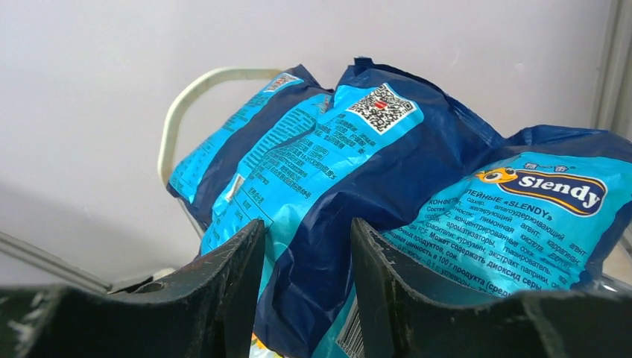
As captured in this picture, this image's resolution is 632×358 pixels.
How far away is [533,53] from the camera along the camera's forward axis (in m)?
0.42

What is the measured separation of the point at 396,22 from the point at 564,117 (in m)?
0.31

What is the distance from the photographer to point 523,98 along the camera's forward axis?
1.532ft

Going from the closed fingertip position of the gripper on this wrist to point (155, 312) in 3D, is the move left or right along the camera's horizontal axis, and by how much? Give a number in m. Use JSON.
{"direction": "left", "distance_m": 0.019}

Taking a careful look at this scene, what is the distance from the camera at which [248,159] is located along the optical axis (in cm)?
22.1

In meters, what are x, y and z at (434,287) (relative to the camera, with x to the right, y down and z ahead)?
(0.027, 0.024, 0.073)

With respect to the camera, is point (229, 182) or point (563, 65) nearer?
point (229, 182)

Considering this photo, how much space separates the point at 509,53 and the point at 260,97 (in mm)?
350

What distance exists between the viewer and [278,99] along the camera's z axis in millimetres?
255

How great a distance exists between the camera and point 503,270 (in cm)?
11.7

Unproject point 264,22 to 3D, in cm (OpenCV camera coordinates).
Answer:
(-6.4, -19.8, 40.0)

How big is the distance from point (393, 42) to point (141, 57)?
1.111 feet

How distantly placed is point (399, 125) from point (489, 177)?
48mm

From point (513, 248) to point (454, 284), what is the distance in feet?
0.20

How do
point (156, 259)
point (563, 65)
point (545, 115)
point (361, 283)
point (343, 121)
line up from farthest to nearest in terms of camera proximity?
point (156, 259) > point (545, 115) > point (563, 65) > point (343, 121) > point (361, 283)

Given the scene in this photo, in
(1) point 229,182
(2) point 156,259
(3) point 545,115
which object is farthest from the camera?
(2) point 156,259

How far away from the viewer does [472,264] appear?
12.1 cm

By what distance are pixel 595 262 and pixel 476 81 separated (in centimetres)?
39.0

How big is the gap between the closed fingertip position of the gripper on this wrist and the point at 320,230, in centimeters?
1.1

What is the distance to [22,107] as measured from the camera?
49.1cm

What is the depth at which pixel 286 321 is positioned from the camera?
5.54 inches

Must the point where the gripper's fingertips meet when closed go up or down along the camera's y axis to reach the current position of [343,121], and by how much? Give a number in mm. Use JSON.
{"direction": "up", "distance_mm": 52}

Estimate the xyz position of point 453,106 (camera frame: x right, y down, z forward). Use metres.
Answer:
(0.074, -0.040, 0.173)

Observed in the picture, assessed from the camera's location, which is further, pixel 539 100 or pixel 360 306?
pixel 539 100

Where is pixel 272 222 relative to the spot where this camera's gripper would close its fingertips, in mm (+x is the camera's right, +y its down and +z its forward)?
(-16, -1, 1)

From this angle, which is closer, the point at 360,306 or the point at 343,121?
the point at 360,306

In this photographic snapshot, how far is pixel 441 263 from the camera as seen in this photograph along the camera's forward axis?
126 mm
